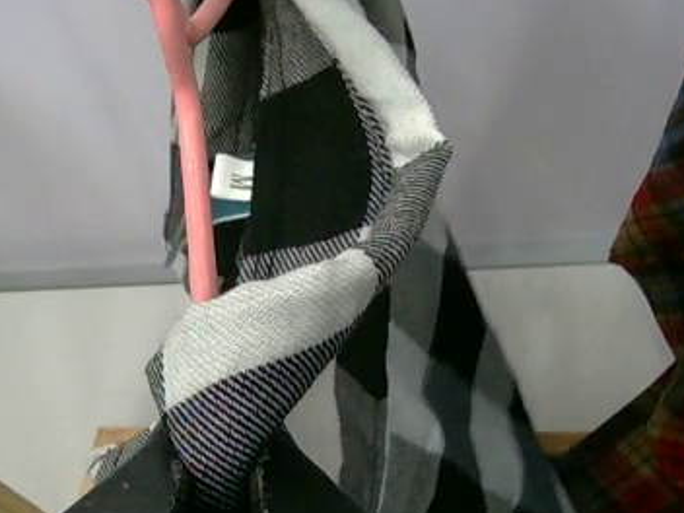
> What distance separates the surface at [613, 92] from the camera? [centimeters]
It's roughly 54.6 centimeters from the lens.
> What distance separates the surface at [140, 86] from the camera? [centimeters]
It's roughly 56.3 centimeters from the lens.
> What distance separates the surface at [140, 385] from the camera? [centimeters]
It's roughly 64.5 centimeters from the lens.
> What distance separates the surface at [519, 185] from the camera? [centimeters]
It's roughly 62.1 centimeters from the lens.
> What distance separates the surface at [253, 455] from the camera? [centimeters]
It's roughly 10.1 centimeters from the lens.
> What distance separates the surface at [18, 129] from the camera? [centimeters]
It's roughly 60.4 centimeters from the lens.
> How much distance separates the camera from the surface at [327, 127]? [centimeters]
Depth: 13.1 centimeters.
> Can you estimate how far the surface at [613, 92] is from the surface at [140, 385]? [centimeters]
The distance is about 43.2 centimeters.
